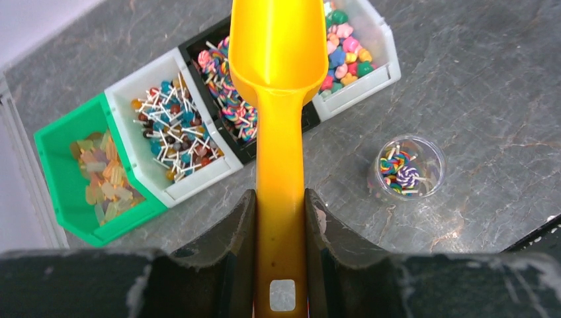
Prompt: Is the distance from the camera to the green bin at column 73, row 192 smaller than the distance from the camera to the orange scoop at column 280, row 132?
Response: No

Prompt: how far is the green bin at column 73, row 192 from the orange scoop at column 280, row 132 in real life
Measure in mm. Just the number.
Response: 400

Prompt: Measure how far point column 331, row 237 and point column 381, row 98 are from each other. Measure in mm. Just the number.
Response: 356

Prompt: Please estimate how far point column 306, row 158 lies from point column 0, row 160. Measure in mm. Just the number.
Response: 551

